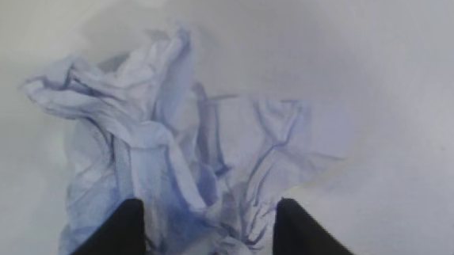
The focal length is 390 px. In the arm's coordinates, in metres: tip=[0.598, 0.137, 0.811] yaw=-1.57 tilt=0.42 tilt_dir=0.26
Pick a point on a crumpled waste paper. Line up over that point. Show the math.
Crumpled waste paper: at (179, 146)
Where the gripper would land: (211, 223)
Error right in the picture ≈ -0.010 m
Error up in the picture ≈ 0.025 m
Picture right, in the arm's axes = (cos(yaw), sin(yaw)) = (cos(-1.57), sin(-1.57)) = (0.001, -1.000)
Picture up, in the arm's axes = (-sin(yaw), cos(yaw)) = (1.000, 0.001)
Move = error right × picture right + error up × picture up = -0.010 × (0.001, -1.000) + 0.025 × (1.000, 0.001) = (0.025, 0.010) m
Target = tip + move = (0.598, 0.137) + (0.025, 0.010) = (0.623, 0.147) m
Length of the move = √(0.025² + 0.010²) = 0.027 m
Lined up before moving (within 0.02 m)? 0.027 ≥ 0.02, so no
